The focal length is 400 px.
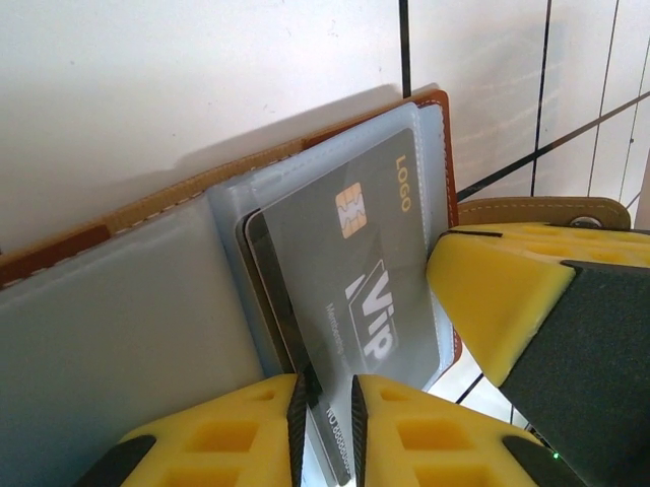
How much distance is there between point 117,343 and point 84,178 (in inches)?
1.05

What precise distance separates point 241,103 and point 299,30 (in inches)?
0.82

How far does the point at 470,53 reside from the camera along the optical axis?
0.13 metres

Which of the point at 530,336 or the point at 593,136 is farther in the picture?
the point at 593,136

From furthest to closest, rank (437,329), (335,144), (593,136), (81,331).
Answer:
(593,136) → (437,329) → (335,144) → (81,331)

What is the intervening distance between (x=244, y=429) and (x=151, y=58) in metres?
0.06

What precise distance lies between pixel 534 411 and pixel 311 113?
0.09 m

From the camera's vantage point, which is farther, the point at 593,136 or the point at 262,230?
the point at 593,136

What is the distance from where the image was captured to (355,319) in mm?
100

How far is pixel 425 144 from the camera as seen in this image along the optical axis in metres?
0.11

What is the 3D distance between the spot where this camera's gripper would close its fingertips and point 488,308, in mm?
46

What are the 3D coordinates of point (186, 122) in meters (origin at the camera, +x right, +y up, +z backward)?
(-0.024, 0.022, -0.070)

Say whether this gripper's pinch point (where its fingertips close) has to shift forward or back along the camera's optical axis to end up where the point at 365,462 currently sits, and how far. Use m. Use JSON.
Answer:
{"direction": "back", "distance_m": 0.021}

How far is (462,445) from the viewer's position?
0.06 meters

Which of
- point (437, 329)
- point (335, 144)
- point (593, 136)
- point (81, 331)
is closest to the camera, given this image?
point (81, 331)

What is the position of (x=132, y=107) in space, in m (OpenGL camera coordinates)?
(-0.031, 0.022, -0.064)

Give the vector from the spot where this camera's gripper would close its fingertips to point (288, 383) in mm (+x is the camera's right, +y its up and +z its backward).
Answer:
(-9, 6, 10)

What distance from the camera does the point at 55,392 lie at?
0.06 meters

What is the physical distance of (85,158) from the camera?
0.06 meters

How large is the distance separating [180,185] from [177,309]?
0.02 metres

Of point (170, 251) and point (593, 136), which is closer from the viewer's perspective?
point (170, 251)

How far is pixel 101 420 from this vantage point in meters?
0.07

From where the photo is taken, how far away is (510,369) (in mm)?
99

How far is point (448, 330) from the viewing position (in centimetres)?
14.0

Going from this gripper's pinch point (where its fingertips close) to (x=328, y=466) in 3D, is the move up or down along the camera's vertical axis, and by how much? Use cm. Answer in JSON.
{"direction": "down", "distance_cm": 2.2}

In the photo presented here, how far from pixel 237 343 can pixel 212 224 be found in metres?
0.03

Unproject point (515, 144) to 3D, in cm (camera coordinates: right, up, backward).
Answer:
(8.1, 4.3, -16.8)
